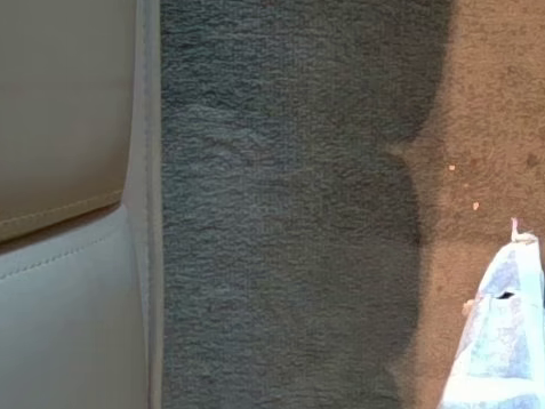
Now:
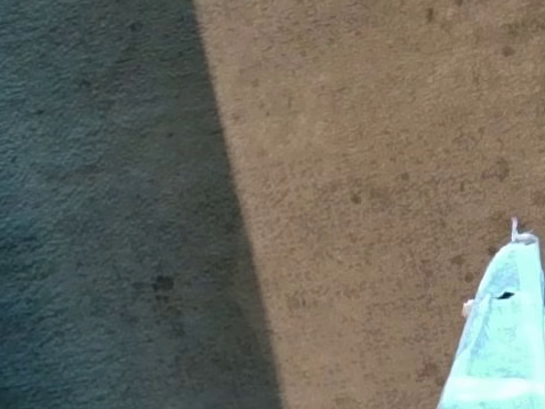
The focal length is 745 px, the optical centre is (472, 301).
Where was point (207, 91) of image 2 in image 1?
out of view
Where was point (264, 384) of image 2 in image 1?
[433, 28]
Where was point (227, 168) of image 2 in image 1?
out of view
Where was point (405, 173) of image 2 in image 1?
out of view
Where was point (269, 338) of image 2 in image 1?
out of view
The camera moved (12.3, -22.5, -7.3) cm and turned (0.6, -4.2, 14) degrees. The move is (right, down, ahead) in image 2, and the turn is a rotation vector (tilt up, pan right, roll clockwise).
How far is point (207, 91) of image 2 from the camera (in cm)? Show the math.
In image 1: out of view, so can't triangulate
Depth by eye ~ 49.3 cm
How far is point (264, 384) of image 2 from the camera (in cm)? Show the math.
In image 1: (433, 28)
Lens distortion: small
Corrected for the turn = (433, 28) rotated by (-0.6, 4.2, -14) degrees = (424, 49)
Disparity in y = 49 - 384 = -335 px
Pixels from centre = 49 - 301 = -252 px
Depth = (focal length * move down - pixels from centre * move ahead) / disparity = (745 * (-22.5) - (-252) * (-7.3)) / (-335) = (-16762.5 - 1839.6) / (-335) = -18602.1 / (-335) = 55.5 cm
